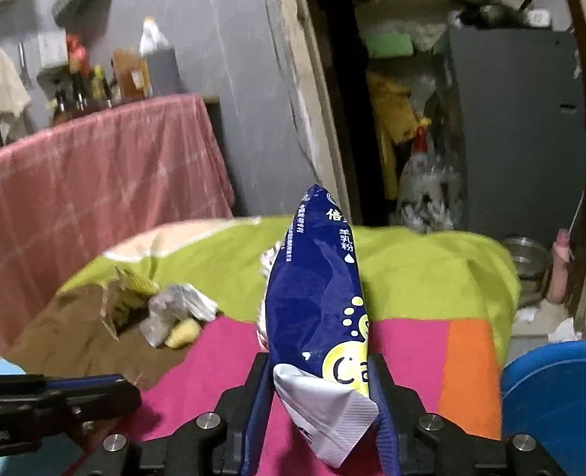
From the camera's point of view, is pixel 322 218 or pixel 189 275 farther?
pixel 189 275

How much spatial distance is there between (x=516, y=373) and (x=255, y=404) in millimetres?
244

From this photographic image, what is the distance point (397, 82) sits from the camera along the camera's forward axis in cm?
155.9

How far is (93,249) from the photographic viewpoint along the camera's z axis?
429 millimetres

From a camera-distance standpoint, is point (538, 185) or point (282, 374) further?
point (538, 185)

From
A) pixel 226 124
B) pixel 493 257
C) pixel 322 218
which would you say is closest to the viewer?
pixel 322 218

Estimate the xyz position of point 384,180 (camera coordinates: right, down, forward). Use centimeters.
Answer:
(45.6, -30.0, 154.2)

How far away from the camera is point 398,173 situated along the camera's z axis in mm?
1573

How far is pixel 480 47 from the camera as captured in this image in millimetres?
711

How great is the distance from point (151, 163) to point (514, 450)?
61.1cm

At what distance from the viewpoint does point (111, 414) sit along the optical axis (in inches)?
4.95

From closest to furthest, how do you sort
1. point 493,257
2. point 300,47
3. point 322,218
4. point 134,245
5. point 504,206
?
1. point 322,218
2. point 493,257
3. point 134,245
4. point 300,47
5. point 504,206

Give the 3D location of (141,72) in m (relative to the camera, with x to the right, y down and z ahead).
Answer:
(-0.353, -0.394, 0.604)

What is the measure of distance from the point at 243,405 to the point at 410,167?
1.57m

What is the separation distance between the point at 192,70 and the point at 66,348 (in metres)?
0.72

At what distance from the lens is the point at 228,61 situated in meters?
0.68

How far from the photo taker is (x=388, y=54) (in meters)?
1.47

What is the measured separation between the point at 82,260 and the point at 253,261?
1.000ft

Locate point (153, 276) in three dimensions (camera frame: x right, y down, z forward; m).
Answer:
(-0.168, 0.042, 0.354)

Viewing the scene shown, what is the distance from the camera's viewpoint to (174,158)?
58.7 cm

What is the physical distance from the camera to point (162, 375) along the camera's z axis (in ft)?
0.61

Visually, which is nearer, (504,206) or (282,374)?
(282,374)

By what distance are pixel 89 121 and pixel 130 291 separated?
348mm
